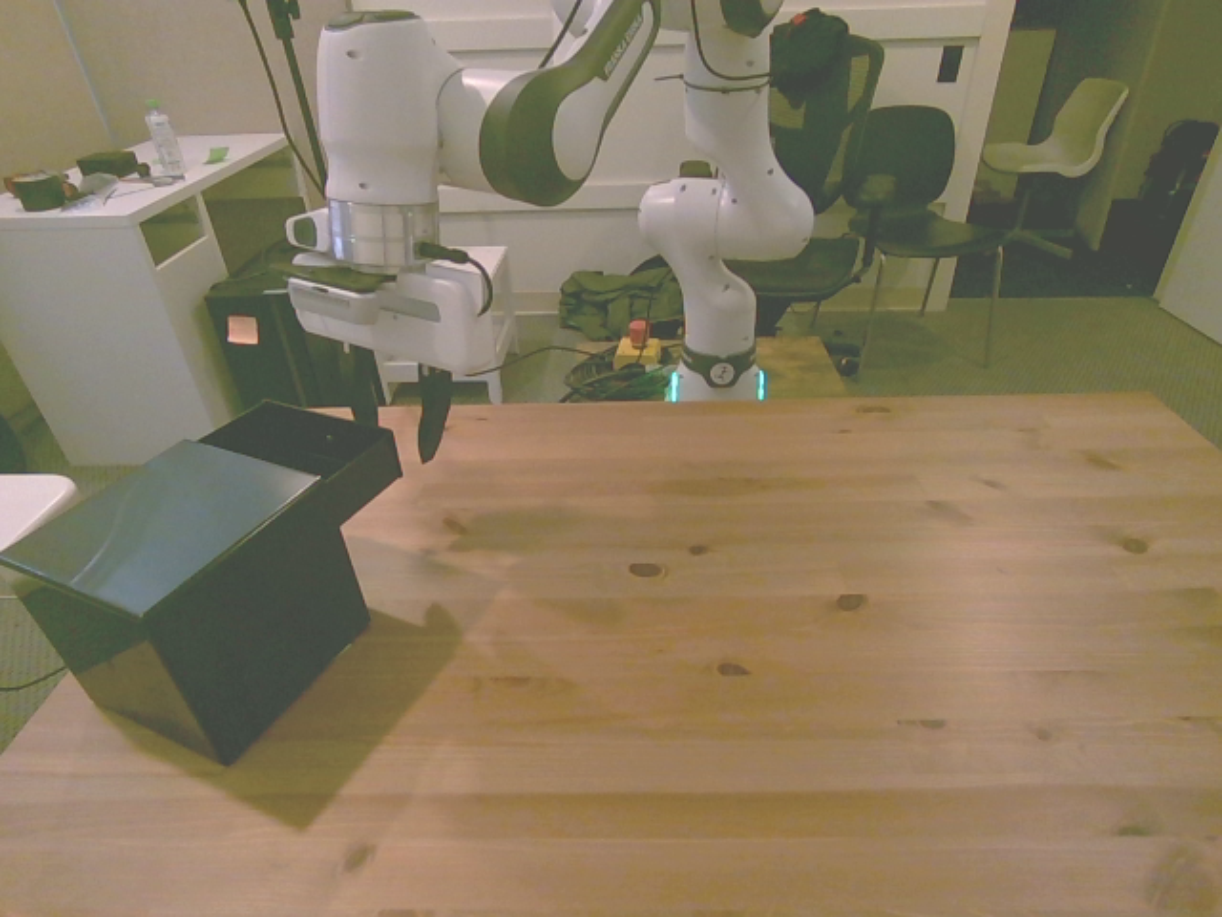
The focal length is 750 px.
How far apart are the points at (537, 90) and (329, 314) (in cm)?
25.7
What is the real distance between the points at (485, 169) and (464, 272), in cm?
8.4
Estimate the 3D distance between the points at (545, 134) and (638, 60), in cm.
15.7
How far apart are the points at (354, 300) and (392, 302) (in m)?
0.041
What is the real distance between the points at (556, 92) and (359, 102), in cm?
14.0
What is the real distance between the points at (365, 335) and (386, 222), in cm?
10.8
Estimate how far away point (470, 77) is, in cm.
58.3
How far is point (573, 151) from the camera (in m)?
0.569
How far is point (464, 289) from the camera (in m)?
0.571
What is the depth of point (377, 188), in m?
0.553
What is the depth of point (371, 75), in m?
0.521
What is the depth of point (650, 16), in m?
0.653
